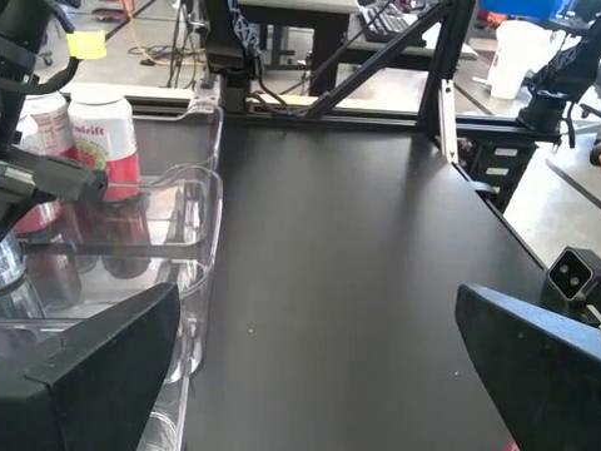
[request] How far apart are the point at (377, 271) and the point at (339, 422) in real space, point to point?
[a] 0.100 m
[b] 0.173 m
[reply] b
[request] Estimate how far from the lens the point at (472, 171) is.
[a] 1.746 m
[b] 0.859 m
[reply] b
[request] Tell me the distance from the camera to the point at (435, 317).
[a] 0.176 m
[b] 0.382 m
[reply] b
